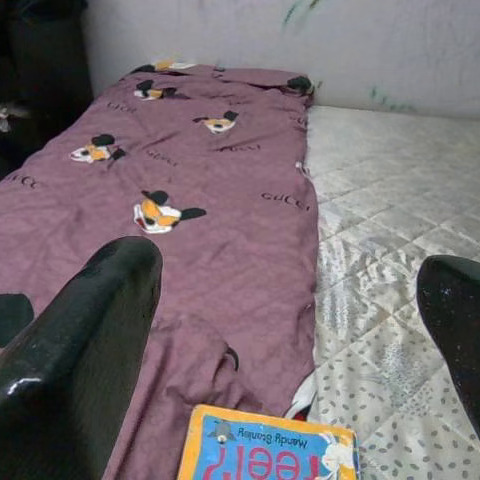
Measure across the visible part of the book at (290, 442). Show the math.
True span: about 16.5 cm
Edge pixels: (185, 442), (355, 442)
Span in pixels = 355 - 185 = 170 px
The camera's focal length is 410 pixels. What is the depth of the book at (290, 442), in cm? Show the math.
Depth = focal length * true span / span in pixels = 410 * 16.5 / 170 = 39.8 cm
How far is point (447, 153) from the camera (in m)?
1.11
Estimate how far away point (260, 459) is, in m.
0.38
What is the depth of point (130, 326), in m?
0.08
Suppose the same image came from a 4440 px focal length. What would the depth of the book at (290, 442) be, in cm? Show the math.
Depth = focal length * true span / span in pixels = 4440 * 16.5 / 170 = 430.9 cm
